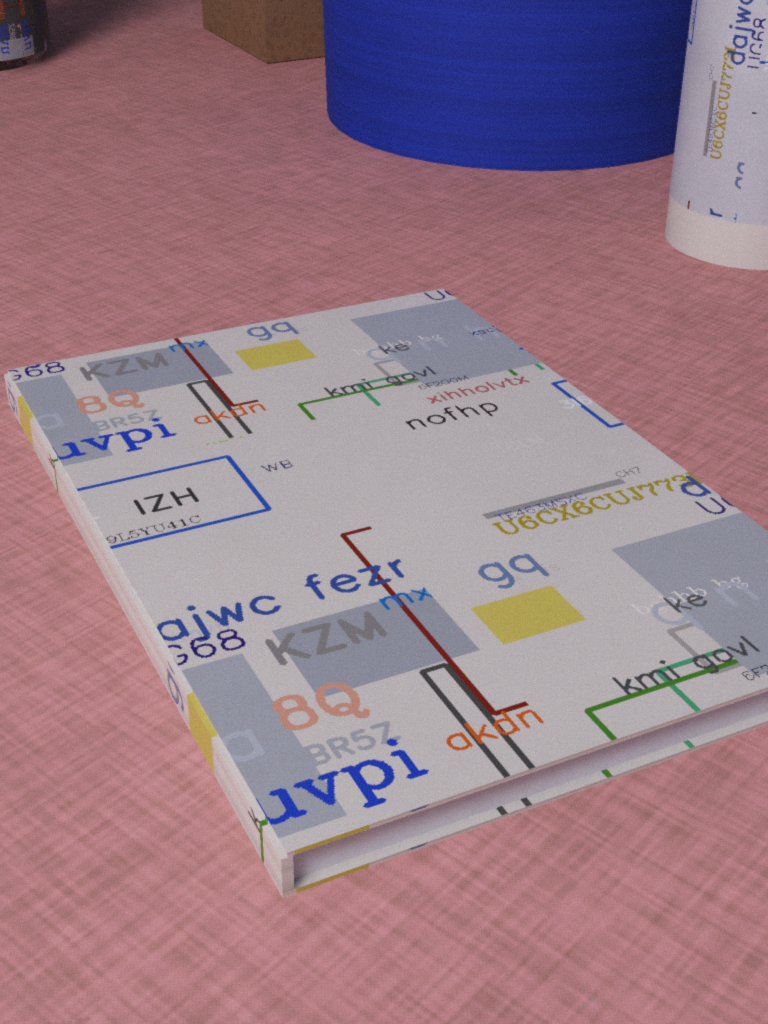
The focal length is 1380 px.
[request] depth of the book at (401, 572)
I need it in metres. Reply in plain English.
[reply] Along the camera's viewing axis, the book at (401, 572) is 0.279 metres out.
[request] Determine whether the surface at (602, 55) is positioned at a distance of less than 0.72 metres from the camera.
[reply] Yep.
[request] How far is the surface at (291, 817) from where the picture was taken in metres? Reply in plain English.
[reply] From the viewpoint of this photo, the surface at (291, 817) is 0.220 metres away.
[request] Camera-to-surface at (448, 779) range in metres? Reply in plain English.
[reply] The surface at (448, 779) has a depth from the camera of 0.227 metres.
